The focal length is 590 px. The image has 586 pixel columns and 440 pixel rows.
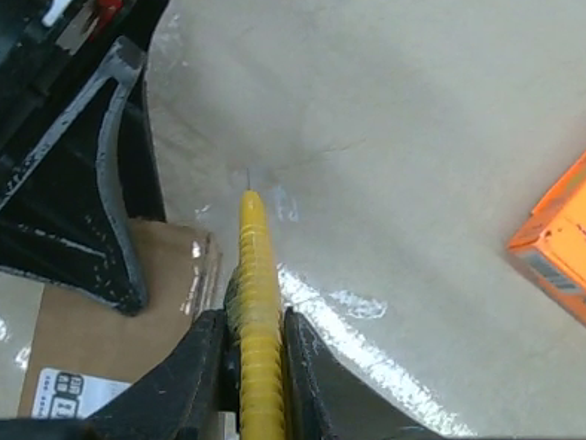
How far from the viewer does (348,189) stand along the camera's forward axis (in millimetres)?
352

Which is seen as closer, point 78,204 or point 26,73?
point 26,73

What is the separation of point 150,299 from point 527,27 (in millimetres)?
286

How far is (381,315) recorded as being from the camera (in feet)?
1.11

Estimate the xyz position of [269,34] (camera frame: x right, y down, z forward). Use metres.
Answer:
(-0.015, -0.113, 0.366)

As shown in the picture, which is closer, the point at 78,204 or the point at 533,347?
the point at 78,204

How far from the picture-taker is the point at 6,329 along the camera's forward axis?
0.33 metres

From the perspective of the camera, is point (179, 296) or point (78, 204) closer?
point (78, 204)

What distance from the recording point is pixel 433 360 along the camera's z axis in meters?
0.34

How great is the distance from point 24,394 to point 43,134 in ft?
0.41

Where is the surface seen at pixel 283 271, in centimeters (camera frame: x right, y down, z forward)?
(-0.6, 3.0, 34.1)

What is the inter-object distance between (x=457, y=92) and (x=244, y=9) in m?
0.14

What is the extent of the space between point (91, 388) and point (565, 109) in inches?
12.41

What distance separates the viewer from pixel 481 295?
0.34 meters

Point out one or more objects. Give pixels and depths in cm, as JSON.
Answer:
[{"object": "table", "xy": [427, 67], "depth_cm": 36.9}, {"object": "express box", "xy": [107, 335], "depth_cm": 25.3}, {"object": "yellow knife", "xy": [252, 290], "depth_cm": 13.7}]

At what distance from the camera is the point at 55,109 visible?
199 mm

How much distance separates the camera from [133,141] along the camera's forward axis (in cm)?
27.3

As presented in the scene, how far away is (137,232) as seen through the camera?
0.867 ft
